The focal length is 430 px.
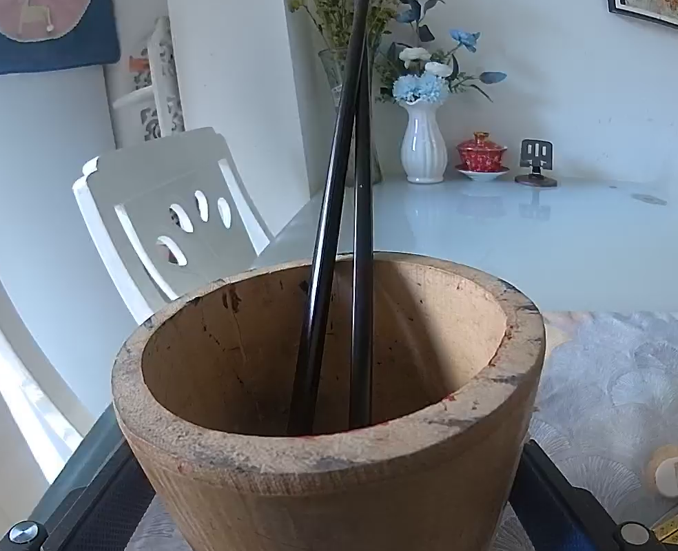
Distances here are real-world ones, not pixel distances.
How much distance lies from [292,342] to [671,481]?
204mm

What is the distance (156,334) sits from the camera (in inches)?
4.00

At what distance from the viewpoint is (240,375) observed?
137 millimetres

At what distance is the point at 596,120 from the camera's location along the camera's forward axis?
33.76 inches

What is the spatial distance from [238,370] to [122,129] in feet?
3.193

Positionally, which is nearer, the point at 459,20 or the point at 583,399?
the point at 583,399

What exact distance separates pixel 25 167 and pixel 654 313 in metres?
1.083

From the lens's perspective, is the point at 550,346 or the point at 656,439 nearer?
the point at 656,439

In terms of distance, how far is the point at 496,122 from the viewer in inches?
35.64

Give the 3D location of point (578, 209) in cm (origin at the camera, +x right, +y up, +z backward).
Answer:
(42.4, 12.8, -66.5)

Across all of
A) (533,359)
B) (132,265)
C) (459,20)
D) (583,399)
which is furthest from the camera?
(459,20)

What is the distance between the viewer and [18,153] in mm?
693

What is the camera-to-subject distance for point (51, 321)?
2.620 feet

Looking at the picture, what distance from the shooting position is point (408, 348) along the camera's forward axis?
0.439 ft

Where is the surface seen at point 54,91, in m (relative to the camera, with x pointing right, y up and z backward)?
(-0.644, 0.447, -0.754)

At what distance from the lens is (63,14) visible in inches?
26.27

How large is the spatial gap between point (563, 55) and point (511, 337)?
1045mm

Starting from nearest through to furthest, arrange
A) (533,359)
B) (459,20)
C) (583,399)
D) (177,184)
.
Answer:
(533,359) < (583,399) < (177,184) < (459,20)

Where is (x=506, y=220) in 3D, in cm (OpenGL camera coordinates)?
(25.8, 9.0, -61.8)

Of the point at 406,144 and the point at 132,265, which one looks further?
the point at 406,144

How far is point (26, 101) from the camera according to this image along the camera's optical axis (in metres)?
0.691

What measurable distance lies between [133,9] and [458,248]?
0.957 meters

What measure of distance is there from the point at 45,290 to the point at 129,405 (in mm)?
943
